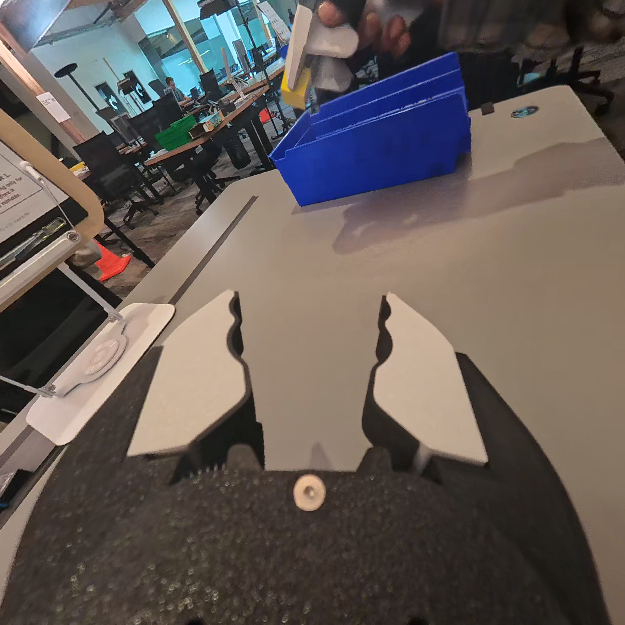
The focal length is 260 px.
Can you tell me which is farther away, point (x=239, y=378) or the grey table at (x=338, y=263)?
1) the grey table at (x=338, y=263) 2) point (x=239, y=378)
1)
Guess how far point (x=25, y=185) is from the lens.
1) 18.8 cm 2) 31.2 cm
2)
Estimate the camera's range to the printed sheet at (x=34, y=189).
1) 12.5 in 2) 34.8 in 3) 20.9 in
1)
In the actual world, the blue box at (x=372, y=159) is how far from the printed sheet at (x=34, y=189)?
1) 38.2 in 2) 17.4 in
2)
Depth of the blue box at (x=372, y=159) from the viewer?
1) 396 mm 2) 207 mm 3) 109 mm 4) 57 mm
1)
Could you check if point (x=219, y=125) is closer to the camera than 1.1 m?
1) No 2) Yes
1)
